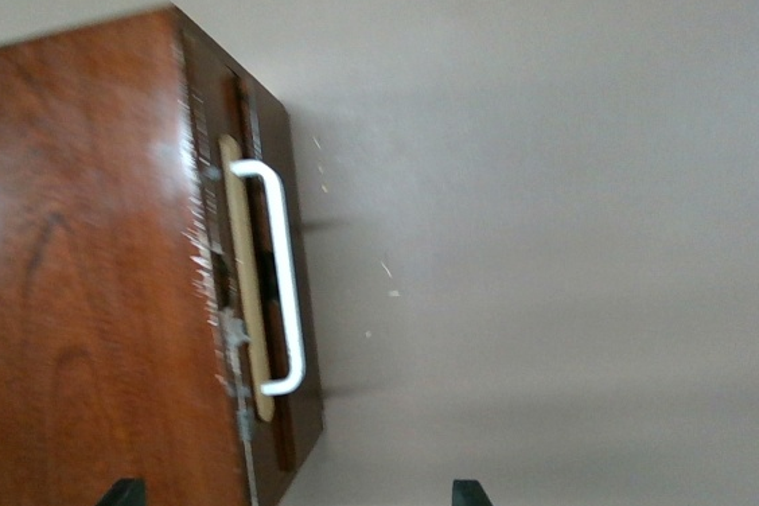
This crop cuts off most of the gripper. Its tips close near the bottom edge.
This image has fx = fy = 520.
Using the gripper's own axes, the move from the fingertips to the handle located at (x=281, y=276) is 2.5 centimetres left, 5.7 centimetres up and 20.6 centimetres forward.
Centering the tool tip on the box located at (x=45, y=276) calls for a sideways translation of 17.9 centimetres left.
Looking down the gripper's axis, the fingertips are behind the box located at (x=45, y=276) by 18.3 centimetres.
The up/down offset of the box located at (x=45, y=276) from the tool axis, in the gripper's own frame, is 5.9 centimetres up.
